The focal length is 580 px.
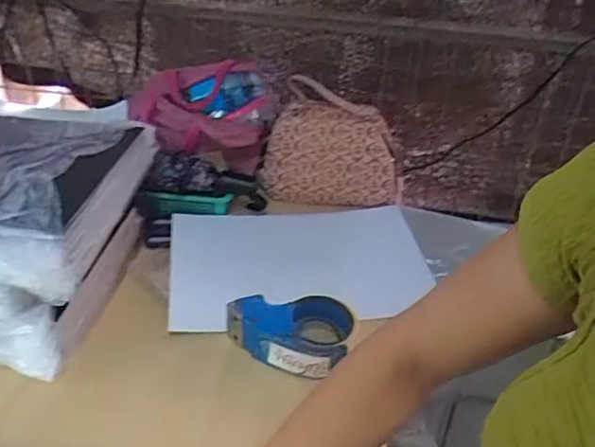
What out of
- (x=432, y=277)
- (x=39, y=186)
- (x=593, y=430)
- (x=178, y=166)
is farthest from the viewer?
(x=432, y=277)

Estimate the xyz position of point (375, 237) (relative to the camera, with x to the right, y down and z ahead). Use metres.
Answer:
(0.140, 0.025, 1.051)

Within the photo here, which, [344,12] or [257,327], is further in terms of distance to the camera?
[344,12]

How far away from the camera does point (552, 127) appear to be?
118.8 centimetres

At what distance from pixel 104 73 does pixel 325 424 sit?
0.93m

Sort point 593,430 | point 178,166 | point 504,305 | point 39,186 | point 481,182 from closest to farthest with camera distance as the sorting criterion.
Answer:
point 593,430 < point 504,305 < point 39,186 < point 178,166 < point 481,182

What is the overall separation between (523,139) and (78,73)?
36.01 inches

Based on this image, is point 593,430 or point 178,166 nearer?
point 593,430

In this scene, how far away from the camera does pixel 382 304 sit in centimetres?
103.9

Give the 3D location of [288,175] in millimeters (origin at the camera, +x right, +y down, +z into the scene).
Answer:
(-15, -86, 1046)

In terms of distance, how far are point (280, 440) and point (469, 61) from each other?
0.92 metres

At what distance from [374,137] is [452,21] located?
0.31 meters

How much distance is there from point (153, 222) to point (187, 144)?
151 mm

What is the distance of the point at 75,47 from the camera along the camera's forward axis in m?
1.16

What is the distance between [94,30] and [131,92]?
0.14 metres

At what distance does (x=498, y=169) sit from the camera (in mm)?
1213

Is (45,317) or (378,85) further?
(378,85)

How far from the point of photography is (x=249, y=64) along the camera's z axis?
43.25 inches

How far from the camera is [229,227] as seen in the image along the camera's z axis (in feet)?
3.31

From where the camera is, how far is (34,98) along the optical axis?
47.89 inches

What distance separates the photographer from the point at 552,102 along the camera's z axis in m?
1.16

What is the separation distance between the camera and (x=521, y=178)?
4.004ft

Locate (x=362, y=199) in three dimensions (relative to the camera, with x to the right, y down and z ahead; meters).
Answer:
(0.118, -0.044, 1.056)
